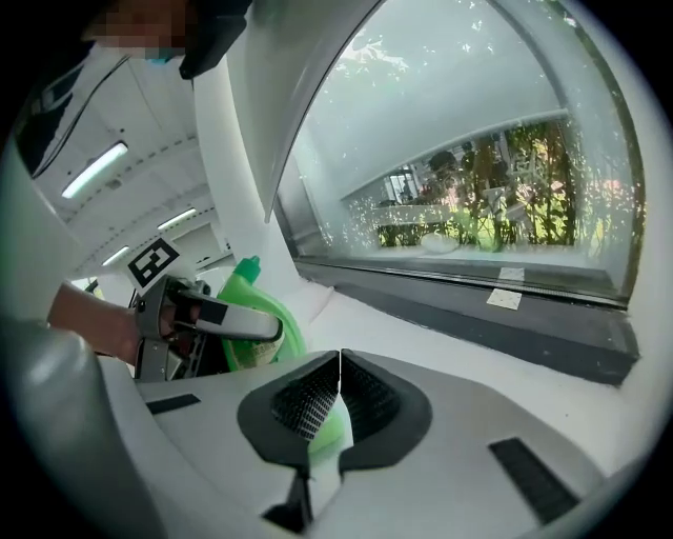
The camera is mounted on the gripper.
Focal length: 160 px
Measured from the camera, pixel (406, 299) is 0.264 m away.
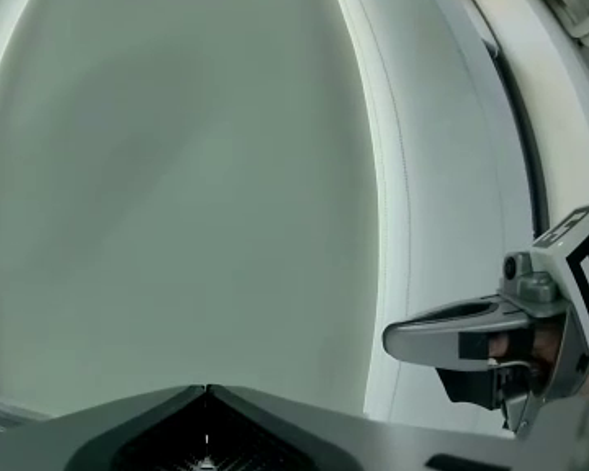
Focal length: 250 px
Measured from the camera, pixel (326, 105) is 0.467 m away.
